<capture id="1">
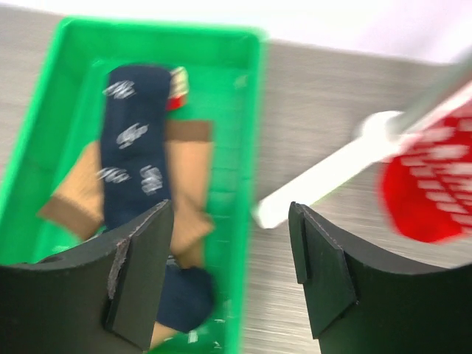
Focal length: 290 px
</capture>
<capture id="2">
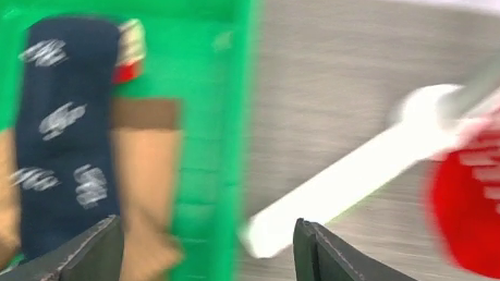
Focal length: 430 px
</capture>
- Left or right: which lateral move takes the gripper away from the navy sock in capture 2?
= right
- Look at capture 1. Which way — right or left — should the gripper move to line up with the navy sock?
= left
